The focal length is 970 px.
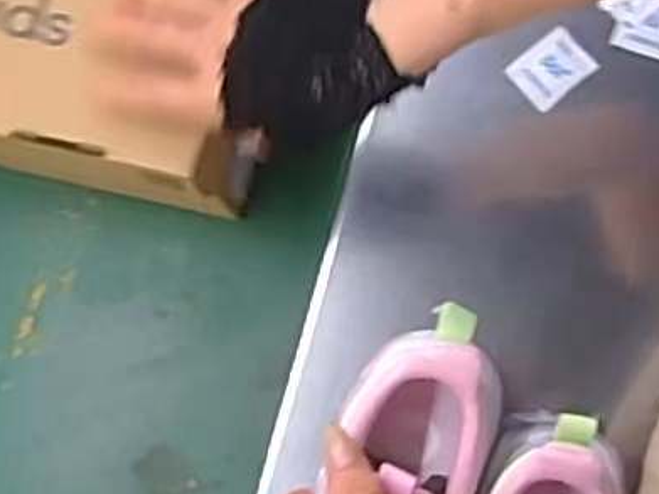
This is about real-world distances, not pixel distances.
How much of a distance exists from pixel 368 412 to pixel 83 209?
10.14 inches

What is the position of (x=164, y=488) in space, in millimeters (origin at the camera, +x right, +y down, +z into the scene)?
(-90, 135, 568)

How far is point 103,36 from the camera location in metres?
0.474

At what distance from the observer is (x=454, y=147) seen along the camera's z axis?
0.688 m

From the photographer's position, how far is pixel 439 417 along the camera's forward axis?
0.493 m

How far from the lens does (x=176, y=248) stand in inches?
23.31

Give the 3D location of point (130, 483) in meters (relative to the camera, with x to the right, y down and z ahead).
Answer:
(-0.109, 0.132, 0.571)

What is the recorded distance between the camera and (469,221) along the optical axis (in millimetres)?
700

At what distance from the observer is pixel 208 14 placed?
46.4 centimetres

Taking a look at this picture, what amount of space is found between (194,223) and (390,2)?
0.222 metres

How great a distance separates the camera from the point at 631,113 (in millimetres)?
667

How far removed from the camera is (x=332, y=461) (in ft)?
1.320

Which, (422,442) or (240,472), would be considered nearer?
(422,442)

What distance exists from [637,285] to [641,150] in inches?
3.95

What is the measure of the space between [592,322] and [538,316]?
40 mm

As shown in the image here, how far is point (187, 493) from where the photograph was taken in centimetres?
56.5

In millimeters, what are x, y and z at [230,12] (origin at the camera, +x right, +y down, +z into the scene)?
(-45, -111, 458)

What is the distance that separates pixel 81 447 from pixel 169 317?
8.7 cm

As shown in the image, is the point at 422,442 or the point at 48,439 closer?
the point at 422,442

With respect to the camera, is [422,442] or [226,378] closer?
[422,442]

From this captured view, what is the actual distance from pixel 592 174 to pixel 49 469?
0.406 metres
